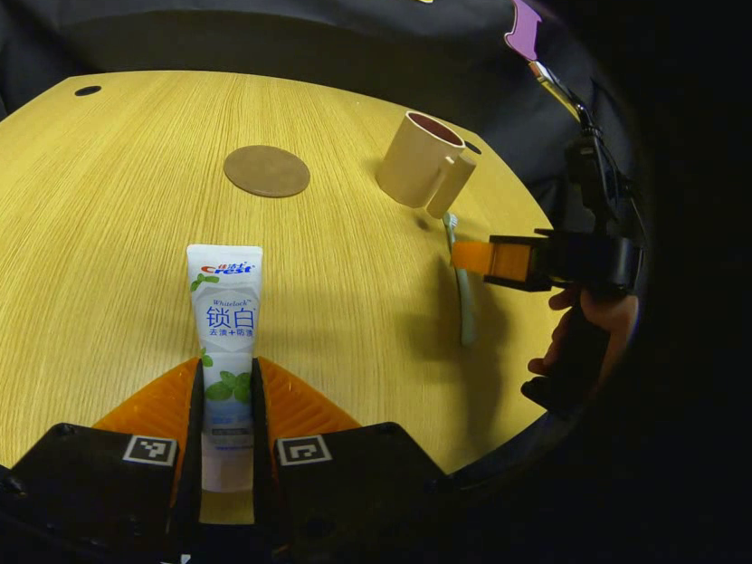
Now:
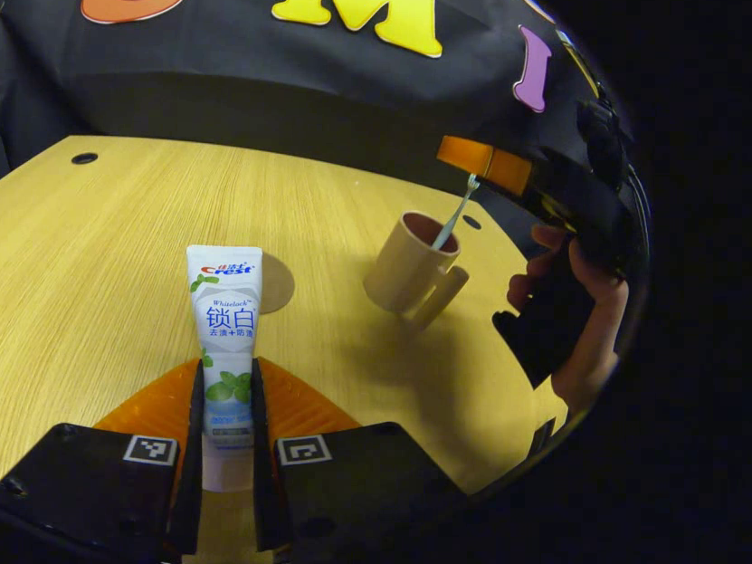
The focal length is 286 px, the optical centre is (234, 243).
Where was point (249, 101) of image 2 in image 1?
[248, 32]
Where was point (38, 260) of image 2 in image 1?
[53, 174]
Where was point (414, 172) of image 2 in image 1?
[413, 98]
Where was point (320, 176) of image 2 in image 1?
[322, 97]
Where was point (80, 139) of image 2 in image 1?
[78, 79]
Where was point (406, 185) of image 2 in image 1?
[406, 111]
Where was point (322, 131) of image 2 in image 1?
[321, 59]
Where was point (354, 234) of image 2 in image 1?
[360, 142]
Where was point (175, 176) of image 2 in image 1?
[181, 97]
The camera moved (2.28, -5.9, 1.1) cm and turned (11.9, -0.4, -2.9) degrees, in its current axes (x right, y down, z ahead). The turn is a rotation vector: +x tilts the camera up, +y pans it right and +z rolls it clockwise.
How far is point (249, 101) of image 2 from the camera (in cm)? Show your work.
Match in image 1: (248, 32)
Lens distortion: too large to triangulate
Estimated depth ≈ 47.3 cm
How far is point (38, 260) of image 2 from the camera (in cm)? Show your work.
Match in image 1: (53, 174)
Lens distortion: too large to triangulate
Estimated depth ≈ 25.5 cm
